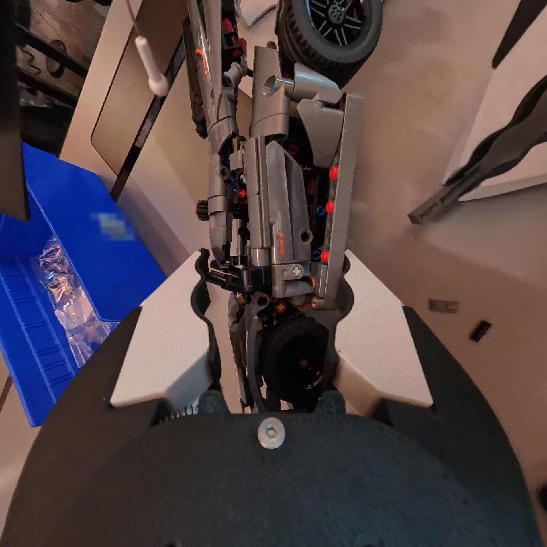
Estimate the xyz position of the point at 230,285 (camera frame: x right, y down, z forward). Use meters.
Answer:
(-0.023, 0.006, 0.123)

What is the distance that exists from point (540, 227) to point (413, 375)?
0.170 m

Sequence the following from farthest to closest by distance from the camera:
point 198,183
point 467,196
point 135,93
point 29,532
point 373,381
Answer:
point 135,93, point 198,183, point 467,196, point 373,381, point 29,532

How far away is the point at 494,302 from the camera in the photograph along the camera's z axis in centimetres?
16.2

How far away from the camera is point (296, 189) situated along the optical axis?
0.108 meters

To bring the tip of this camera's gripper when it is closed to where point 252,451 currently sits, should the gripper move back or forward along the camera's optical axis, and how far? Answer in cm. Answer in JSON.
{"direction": "back", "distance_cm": 10.5}

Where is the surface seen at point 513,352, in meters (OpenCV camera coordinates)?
(0.166, 0.055, 0.159)

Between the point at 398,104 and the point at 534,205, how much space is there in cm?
11.8

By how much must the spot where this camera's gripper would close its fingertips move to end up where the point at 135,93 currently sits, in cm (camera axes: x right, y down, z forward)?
(-18.5, -22.6, 15.7)

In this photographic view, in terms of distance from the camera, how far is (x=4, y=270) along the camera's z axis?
353 mm

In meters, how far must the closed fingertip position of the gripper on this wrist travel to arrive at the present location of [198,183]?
0.174

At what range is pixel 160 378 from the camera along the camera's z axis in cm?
6.4

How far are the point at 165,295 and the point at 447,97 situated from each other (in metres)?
0.230

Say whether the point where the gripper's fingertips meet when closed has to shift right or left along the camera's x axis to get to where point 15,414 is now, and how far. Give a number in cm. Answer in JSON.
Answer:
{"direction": "left", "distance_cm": 53.7}

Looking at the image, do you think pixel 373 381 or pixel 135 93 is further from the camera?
pixel 135 93

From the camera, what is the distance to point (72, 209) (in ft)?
0.854

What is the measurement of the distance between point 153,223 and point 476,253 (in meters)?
0.344

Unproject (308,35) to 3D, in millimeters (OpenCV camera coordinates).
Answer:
(14, -98, 94)

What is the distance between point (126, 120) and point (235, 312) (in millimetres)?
352

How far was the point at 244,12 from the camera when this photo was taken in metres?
0.224

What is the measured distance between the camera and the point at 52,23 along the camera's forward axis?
167.2 cm

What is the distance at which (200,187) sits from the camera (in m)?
0.270

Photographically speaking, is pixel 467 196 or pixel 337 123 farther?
pixel 467 196

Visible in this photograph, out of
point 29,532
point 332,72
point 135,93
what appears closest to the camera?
point 29,532

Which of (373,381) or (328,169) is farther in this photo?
(328,169)

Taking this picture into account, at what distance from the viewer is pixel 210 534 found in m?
0.037

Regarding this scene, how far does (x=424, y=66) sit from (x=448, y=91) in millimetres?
27
